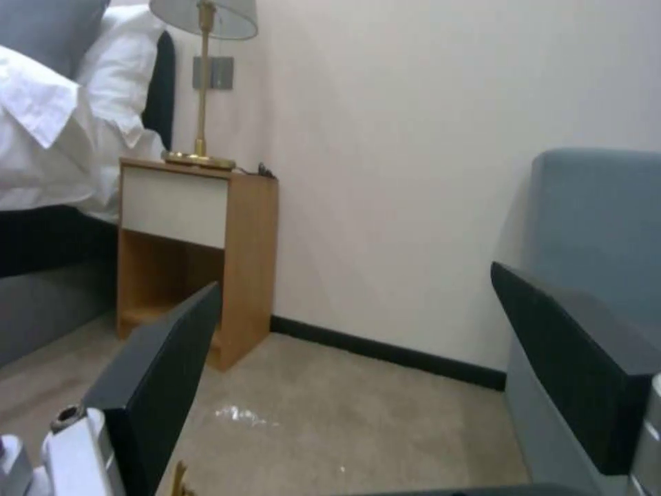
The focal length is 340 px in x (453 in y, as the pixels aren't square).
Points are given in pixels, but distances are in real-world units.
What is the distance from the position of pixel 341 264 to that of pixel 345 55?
538 millimetres

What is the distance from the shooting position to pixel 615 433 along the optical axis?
0.252 ft

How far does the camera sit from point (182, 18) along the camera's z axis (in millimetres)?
1059

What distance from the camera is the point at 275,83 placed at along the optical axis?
1230 mm

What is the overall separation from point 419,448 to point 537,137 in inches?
29.78

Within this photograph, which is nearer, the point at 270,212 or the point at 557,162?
the point at 557,162

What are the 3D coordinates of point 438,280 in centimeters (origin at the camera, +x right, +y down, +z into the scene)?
(35.7, 9.2, 112.0)

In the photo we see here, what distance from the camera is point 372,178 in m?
1.156

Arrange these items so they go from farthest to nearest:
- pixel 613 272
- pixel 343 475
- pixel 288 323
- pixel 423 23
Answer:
1. pixel 288 323
2. pixel 423 23
3. pixel 613 272
4. pixel 343 475

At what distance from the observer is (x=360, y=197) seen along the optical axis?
1.172 metres

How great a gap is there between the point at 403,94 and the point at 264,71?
1.675 ft

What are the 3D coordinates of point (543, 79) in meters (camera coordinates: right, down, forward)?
(0.630, -0.362, 0.992)

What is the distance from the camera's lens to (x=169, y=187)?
981 millimetres

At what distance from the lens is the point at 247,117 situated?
1268mm

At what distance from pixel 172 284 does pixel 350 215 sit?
707 millimetres

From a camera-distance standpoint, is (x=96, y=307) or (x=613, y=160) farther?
(x=96, y=307)

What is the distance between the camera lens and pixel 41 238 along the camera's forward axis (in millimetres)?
911

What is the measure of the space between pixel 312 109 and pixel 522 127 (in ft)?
2.210

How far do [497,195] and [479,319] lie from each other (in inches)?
11.95

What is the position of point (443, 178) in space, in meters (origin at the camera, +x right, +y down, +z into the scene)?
(0.364, -0.156, 1.093)

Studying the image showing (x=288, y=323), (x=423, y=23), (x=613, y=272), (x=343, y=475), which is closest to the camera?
(x=343, y=475)

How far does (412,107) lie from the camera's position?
3.619 feet

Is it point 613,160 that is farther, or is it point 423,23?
point 423,23
